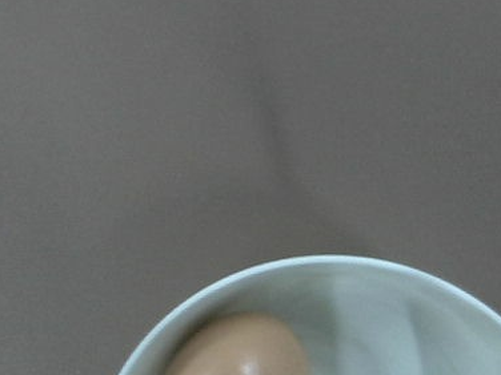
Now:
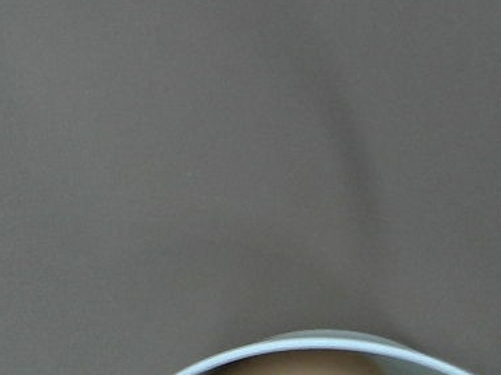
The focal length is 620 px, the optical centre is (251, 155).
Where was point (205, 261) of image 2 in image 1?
[187, 251]
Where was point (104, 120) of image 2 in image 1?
[109, 124]
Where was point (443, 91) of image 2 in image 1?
[396, 119]
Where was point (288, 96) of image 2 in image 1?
[267, 115]
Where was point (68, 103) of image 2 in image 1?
[79, 107]
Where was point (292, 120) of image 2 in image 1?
[269, 135]
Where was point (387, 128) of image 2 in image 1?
[348, 147]
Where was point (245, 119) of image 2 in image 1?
[230, 131]
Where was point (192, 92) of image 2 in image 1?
[186, 106]
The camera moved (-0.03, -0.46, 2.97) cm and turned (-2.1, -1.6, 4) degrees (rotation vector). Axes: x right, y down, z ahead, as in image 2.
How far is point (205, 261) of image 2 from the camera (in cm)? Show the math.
Same point in image 1: (187, 251)
Lens distortion: small
Corrected for the turn = (187, 251) rotated by (2.1, 1.6, -4) degrees = (211, 231)
Shift in y = 231 - 261 = -30 px
Pixels from centre = 231 - 155 = 76 px
Depth = (focal length * move down - pixels from centre * move ahead) / shift = (620 * (-0.46) - 76 * 2.97) / (-30) = (-285.2 - 225.72) / (-30) = -510.92 / (-30) = 17.0 cm
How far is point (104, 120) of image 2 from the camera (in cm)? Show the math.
Same point in image 1: (109, 124)
Lens distortion: small
Corrected for the turn = (109, 124) rotated by (2.1, 1.6, -4) degrees = (124, 111)
Shift in x = 124 - 104 = 20 px
Pixels from centre = 124 - 251 = -127 px
Depth = (focal length * move right - pixels from centre * move ahead) / shift = (620 * (-0.03) - (-127) * 2.97) / 20 = (-18.6 - (-377.19)) / 20 = 358.59 / 20 = 17.9 cm
